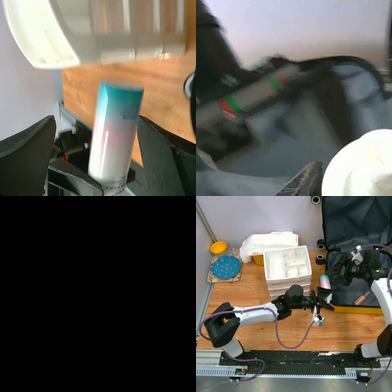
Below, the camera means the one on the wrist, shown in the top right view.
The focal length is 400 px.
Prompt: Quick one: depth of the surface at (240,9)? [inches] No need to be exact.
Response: Approximately 27 inches.

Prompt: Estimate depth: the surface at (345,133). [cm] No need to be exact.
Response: The depth is 21 centimeters.

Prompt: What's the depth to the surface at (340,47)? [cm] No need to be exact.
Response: Depth: 72 centimeters.

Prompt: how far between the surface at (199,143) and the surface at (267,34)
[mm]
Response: Approximately 501 millimeters.

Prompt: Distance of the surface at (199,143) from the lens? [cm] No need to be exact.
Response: 23 centimeters or so.

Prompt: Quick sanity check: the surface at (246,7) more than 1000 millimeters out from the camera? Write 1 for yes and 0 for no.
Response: 0

